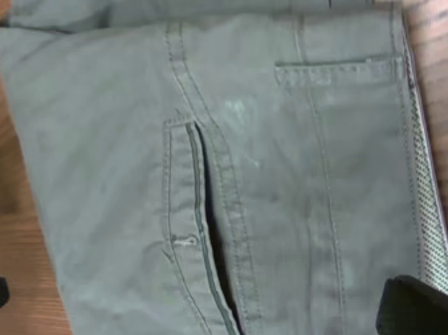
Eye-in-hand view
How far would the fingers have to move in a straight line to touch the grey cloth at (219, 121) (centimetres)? 15.0 cm
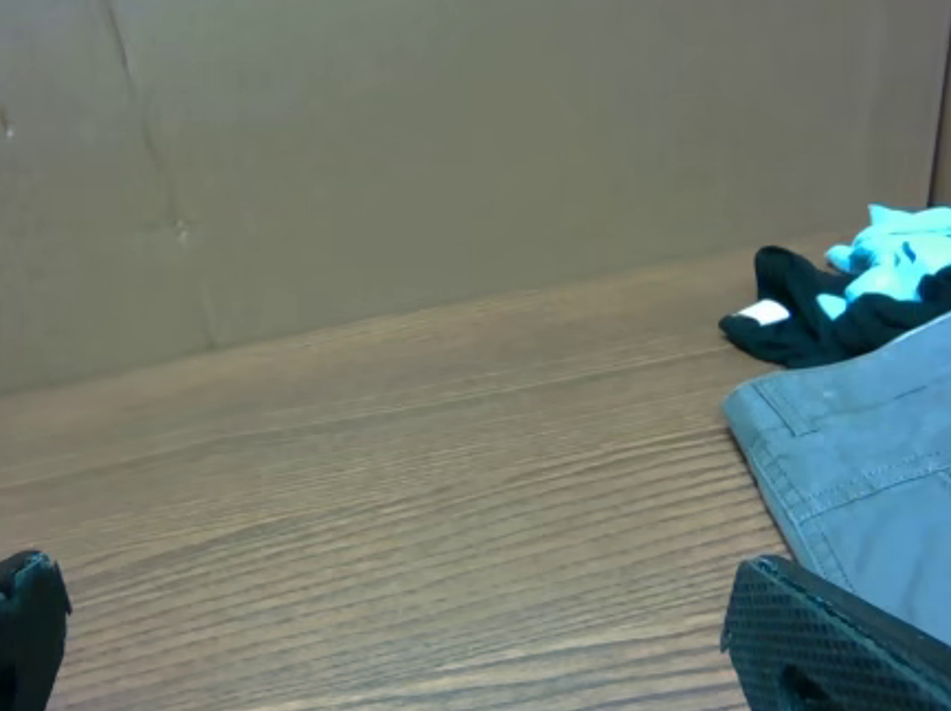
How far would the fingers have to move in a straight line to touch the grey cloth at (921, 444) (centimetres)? 33.4 cm
